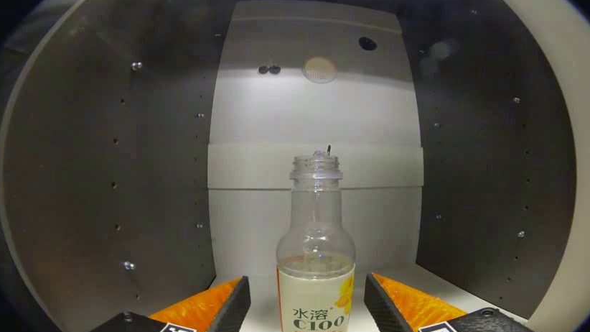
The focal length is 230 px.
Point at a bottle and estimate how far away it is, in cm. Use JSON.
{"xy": [316, 250], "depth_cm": 14.9}
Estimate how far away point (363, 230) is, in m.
0.34
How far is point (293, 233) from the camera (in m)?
0.16
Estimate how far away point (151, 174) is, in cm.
15.8
